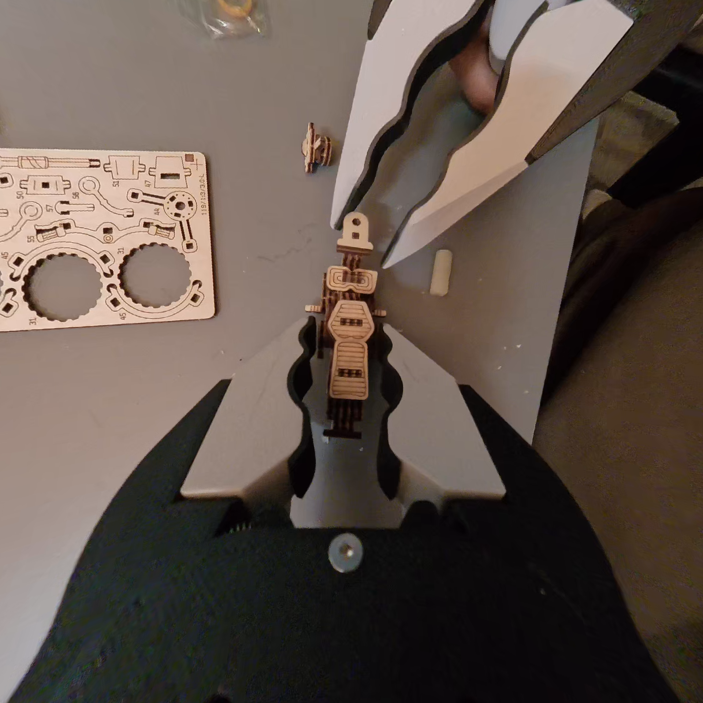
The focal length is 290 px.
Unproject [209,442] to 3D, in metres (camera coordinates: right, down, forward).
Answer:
(-0.035, 0.023, 0.074)

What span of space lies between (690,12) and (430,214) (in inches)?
3.29

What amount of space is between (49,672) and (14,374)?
15.6cm

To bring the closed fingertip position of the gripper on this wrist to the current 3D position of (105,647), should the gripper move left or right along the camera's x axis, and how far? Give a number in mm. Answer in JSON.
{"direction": "left", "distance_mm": 34}

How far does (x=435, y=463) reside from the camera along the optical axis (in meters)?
0.069

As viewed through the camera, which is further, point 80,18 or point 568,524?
point 80,18

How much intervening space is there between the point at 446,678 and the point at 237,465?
0.170 feet

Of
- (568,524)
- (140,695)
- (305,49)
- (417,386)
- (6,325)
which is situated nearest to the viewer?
(140,695)

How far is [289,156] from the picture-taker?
0.552ft

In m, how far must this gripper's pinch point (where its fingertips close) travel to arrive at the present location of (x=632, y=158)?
1.591

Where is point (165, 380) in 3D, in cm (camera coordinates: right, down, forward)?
(-9.4, 1.5, 14.9)

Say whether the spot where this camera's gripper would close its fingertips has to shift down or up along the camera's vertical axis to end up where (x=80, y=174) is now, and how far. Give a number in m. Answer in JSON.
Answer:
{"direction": "up", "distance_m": 0.075}

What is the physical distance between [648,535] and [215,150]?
308 millimetres

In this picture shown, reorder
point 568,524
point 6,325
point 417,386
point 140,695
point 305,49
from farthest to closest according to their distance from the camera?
point 305,49 → point 6,325 → point 417,386 → point 568,524 → point 140,695

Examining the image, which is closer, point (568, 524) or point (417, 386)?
point (568, 524)

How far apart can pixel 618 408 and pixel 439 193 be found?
0.506 feet

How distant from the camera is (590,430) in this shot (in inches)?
6.63

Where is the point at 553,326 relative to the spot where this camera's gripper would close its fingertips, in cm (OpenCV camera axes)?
(12.6, -0.1, 3.2)

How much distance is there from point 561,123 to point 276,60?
164 mm

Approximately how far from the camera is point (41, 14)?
0.153 m

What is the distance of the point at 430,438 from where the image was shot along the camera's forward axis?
0.247 feet

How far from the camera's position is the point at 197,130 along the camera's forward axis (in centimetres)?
16.1

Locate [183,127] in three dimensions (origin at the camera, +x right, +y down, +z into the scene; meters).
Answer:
(-0.091, -0.122, 0.160)

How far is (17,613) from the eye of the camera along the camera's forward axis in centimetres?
13.1

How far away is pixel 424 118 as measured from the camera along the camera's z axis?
18.3cm

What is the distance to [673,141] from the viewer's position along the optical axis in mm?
248

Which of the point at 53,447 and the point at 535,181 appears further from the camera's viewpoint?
the point at 535,181
